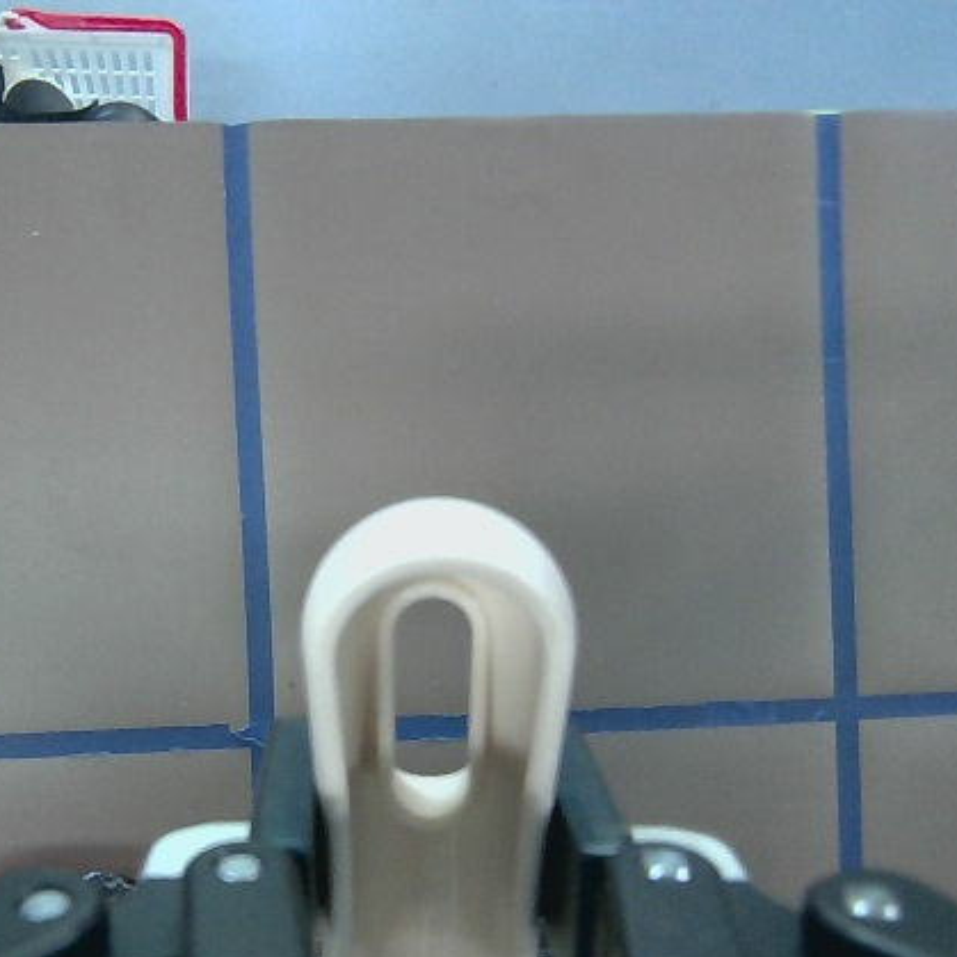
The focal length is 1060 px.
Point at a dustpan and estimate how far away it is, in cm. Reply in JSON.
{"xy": [441, 544], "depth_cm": 11.8}
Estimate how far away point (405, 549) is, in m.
0.118
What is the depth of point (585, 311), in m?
0.423
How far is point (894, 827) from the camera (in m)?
0.423
